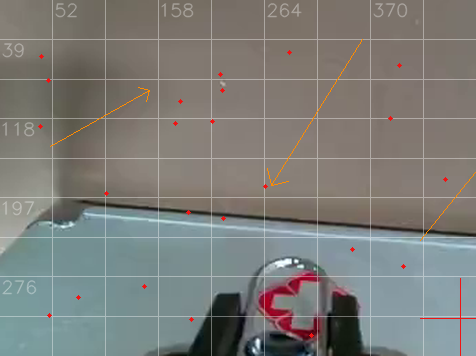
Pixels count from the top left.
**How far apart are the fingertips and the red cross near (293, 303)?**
0.9 centimetres

